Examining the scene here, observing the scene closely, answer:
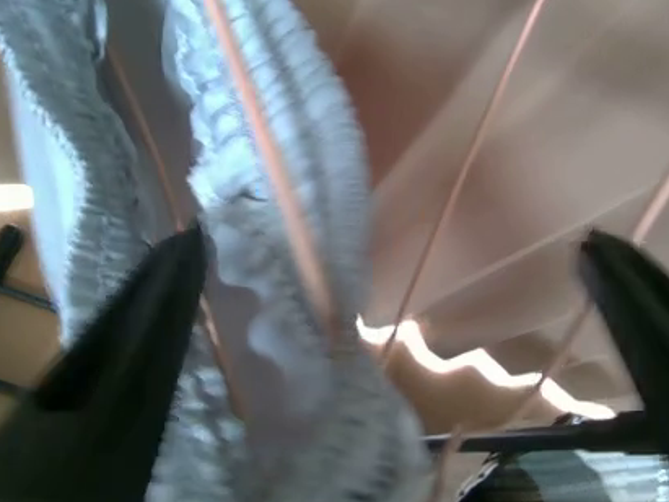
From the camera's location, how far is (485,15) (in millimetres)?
407

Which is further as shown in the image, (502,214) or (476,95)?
(502,214)

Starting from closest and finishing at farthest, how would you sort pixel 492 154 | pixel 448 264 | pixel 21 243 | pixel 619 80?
pixel 619 80, pixel 492 154, pixel 448 264, pixel 21 243

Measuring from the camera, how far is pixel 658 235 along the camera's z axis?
613 mm

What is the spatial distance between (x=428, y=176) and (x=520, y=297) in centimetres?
35.1

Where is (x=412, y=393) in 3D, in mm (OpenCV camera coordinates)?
(176, 314, 1139)

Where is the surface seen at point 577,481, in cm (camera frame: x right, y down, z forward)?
(48.4, 45.8, 100.2)

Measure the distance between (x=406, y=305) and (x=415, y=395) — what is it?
0.822ft

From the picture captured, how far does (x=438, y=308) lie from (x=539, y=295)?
20.1 cm

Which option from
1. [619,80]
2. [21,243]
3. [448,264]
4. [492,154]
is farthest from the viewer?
[21,243]

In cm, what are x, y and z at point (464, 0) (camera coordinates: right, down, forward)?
(10.0, -19.0, 40.1)

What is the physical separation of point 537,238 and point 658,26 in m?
0.337

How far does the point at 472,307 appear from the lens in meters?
0.940

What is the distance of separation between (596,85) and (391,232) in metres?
0.362

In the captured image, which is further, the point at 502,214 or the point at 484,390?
the point at 484,390

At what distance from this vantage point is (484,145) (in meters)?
0.543

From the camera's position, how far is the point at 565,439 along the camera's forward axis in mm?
494

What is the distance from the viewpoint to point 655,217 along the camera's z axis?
22.93 inches

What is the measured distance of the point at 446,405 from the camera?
112.2cm

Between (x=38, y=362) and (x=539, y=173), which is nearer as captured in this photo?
(x=539, y=173)

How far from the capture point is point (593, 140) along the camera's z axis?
500mm

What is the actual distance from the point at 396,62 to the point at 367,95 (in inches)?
2.12

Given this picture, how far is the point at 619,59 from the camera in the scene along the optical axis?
41.1 cm
